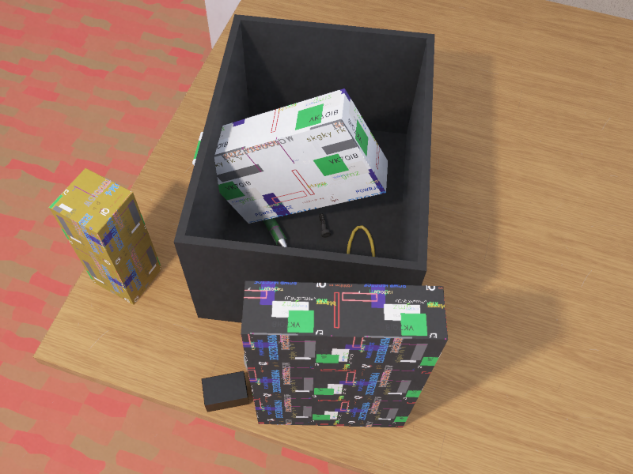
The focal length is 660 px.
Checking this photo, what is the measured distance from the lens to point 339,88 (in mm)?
1076

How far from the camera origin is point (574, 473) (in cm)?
86.5

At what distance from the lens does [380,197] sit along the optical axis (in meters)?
1.082

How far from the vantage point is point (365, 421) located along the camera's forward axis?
86.7cm

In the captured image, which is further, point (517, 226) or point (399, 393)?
point (517, 226)

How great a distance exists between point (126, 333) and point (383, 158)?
0.450 meters

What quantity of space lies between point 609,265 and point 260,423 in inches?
23.28

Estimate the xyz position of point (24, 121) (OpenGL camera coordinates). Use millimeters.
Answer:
(-1042, 413, -2341)

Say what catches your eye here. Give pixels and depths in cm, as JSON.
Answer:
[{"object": "block", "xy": [225, 391], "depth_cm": 87.8}, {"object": "box", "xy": [298, 159], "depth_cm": 88.6}]

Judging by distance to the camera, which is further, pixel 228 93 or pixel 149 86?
pixel 149 86

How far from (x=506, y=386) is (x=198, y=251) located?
0.472m

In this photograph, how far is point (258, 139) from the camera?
87.8cm

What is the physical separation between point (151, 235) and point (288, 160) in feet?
0.934

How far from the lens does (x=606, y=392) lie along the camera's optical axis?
923mm

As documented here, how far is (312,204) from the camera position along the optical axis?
0.965 m

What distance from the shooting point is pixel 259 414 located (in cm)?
84.7

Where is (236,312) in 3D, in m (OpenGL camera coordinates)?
(-0.113, -0.107, -0.933)

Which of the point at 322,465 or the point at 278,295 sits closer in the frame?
the point at 278,295
